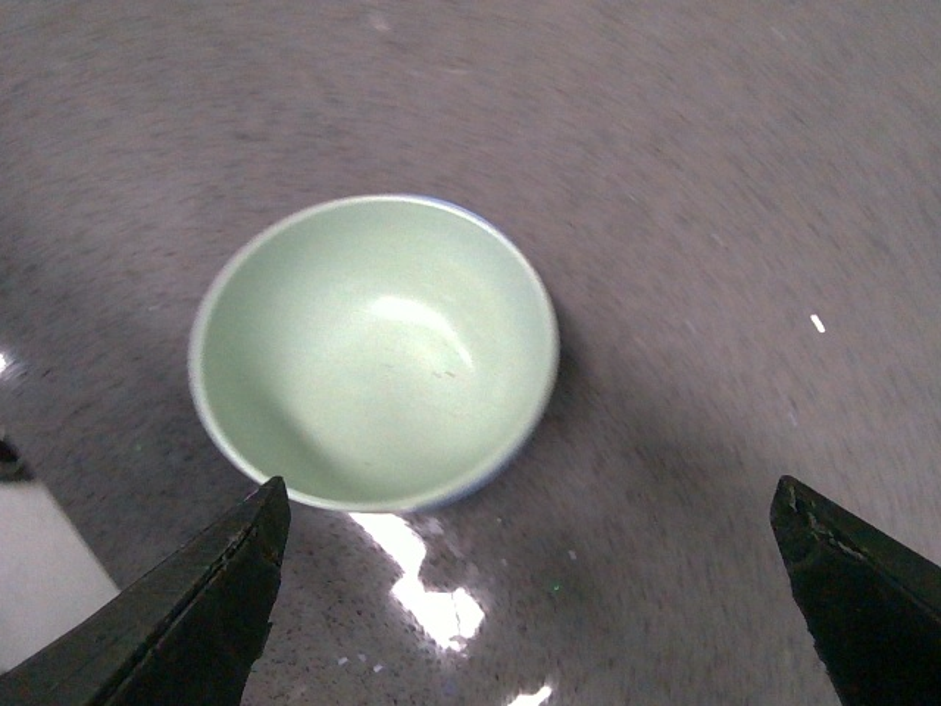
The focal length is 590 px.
Prompt: How far back from the lens is the green bowl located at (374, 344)? Use a full sentence.
Response: From where the picture was taken, the green bowl is about 273 mm away.

Prompt: Should the jaws be shifted right to match up with the green bowl? Return a boolean.
Response: false

